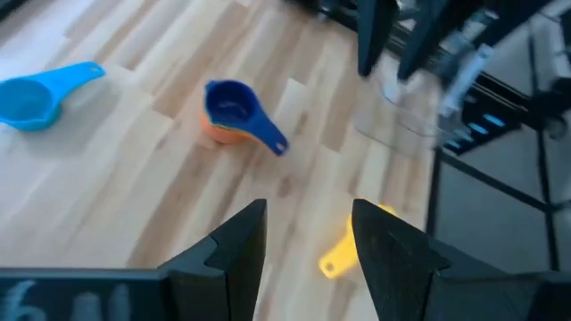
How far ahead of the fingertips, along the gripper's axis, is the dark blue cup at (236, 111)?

34.2 centimetres

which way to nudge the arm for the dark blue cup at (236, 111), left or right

left

